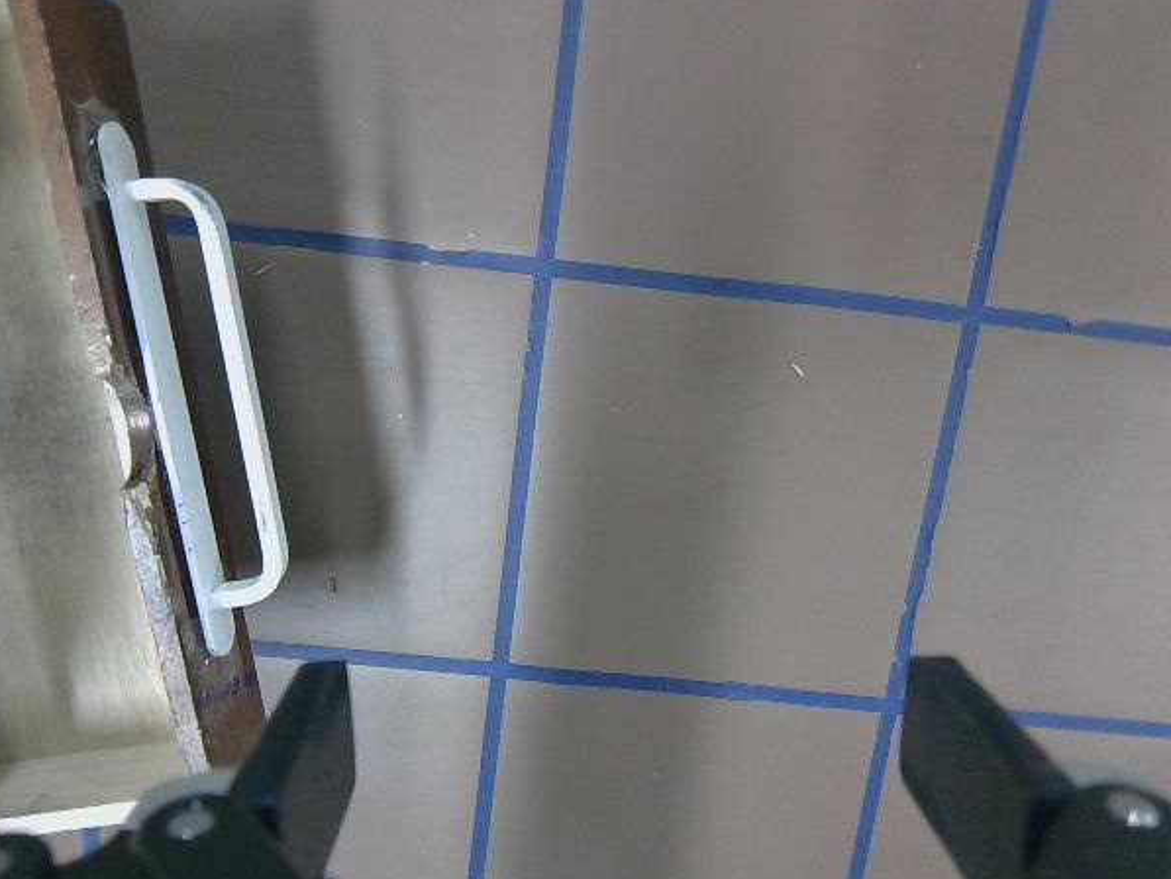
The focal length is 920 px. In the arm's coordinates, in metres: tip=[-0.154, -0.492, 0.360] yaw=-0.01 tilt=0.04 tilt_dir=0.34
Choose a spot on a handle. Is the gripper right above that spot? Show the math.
Handle: at (132, 191)
Going straight down, the gripper lands at: (569, 405)
Gap right in the image ≈ -0.162 m
Gap up in the image ≈ 0.103 m
Image right, in the arm's axes = (cos(yaw), sin(yaw)) = (cos(-0.01), sin(-0.01)) = (1.000, -0.010)
Image up, in the arm's axes = (-sin(yaw), cos(yaw)) = (0.010, 1.000)
Move = gap right × image right + gap up × image up = -0.162 × (1.000, -0.010) + 0.103 × (0.010, 1.000) = (-0.161, 0.105) m
Target = tip + move = (-0.154, -0.492) + (-0.161, 0.105) = (-0.315, -0.387) m
Length of the move = √((-0.161)² + 0.105²) = 0.192 m
Lined up (within 0.02 m)? 0.192 ≥ 0.02, so no
